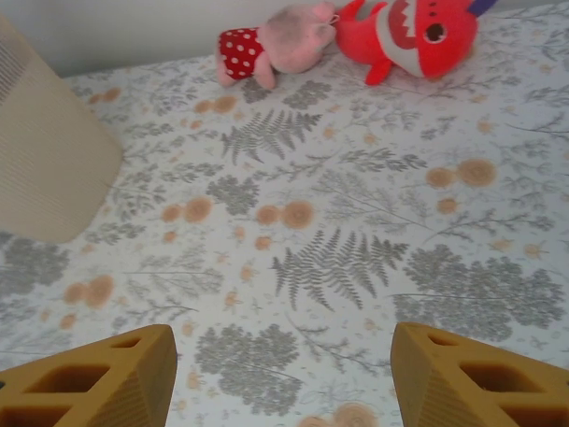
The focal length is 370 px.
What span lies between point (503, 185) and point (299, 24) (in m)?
0.343

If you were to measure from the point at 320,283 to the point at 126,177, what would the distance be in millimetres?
367

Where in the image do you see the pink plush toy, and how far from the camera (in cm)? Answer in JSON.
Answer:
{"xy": [271, 45], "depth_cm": 54.2}

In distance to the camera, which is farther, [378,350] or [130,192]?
[130,192]

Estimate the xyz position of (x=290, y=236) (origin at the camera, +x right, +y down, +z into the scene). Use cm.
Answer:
(0.7, 2.9, 45.7)

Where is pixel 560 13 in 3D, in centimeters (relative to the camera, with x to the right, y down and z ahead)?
(37.5, -27.2, 49.7)

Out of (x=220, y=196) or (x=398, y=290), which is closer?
(x=398, y=290)

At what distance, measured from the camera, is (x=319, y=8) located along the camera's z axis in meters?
0.534

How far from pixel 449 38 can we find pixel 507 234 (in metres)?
0.241

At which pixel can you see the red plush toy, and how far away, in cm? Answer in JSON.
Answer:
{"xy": [416, 27], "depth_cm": 44.9}

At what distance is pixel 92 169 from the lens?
54.4 cm

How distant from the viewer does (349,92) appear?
0.537 m

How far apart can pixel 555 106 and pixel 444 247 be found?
227 millimetres

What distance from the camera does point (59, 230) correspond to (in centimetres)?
53.4

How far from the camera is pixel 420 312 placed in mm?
376

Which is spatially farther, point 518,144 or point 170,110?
point 170,110

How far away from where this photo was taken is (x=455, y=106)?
1.561 feet

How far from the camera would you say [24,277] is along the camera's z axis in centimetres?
55.0

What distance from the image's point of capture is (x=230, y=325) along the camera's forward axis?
0.426 m
